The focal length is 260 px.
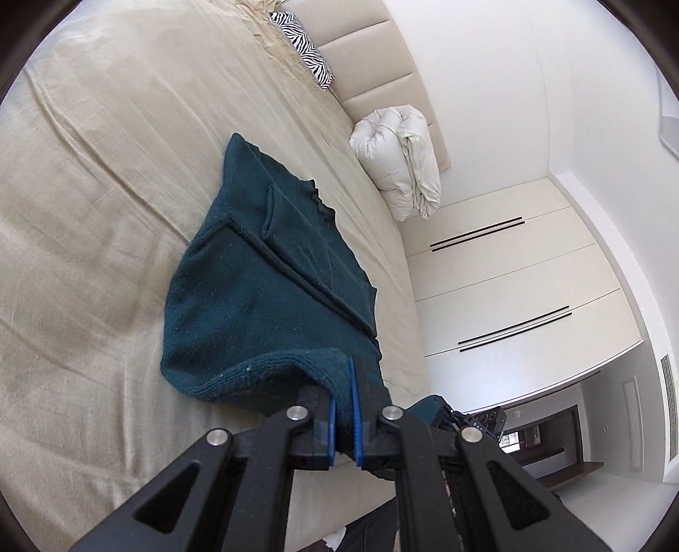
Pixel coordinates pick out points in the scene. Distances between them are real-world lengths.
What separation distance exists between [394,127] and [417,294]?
136.5cm

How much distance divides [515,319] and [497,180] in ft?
4.711

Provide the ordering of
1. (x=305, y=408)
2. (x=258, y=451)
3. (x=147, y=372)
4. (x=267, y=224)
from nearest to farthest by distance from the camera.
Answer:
(x=258, y=451) → (x=305, y=408) → (x=147, y=372) → (x=267, y=224)

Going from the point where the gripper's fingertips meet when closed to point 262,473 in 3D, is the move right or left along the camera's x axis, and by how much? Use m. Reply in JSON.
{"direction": "left", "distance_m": 0.019}

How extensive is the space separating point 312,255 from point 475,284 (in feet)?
6.222

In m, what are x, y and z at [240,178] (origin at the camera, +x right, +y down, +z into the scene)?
(-0.126, -0.146, 0.292)

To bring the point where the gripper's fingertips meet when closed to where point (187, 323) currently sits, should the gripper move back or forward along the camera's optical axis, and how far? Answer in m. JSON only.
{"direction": "forward", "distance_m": 0.047}

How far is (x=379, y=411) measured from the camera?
80mm

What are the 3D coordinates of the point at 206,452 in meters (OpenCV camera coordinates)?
(-0.038, 0.046, 0.057)

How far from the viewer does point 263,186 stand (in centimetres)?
33.4

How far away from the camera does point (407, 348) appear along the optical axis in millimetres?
884

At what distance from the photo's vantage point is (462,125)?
165.3 cm

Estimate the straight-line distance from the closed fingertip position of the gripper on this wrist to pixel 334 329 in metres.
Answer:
0.289

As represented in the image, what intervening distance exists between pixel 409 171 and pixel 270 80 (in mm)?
997

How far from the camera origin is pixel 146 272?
15.4cm

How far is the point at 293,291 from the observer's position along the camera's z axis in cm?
34.2

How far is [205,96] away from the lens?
0.813 ft

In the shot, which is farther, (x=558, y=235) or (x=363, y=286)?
(x=558, y=235)

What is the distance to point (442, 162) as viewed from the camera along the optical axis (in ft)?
6.389

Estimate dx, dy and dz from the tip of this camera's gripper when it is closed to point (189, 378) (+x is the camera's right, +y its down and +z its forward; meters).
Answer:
(-0.110, 0.027, 0.030)

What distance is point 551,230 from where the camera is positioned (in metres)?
1.726

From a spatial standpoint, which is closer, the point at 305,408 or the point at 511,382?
the point at 305,408

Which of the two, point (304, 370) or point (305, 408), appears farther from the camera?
point (304, 370)

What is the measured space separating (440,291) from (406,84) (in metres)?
1.643

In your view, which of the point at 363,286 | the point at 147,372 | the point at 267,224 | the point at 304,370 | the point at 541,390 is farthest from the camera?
the point at 541,390

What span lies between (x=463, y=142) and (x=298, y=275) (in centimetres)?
223.3

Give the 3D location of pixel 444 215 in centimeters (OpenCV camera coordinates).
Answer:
(105.0, -77.4, 236.4)
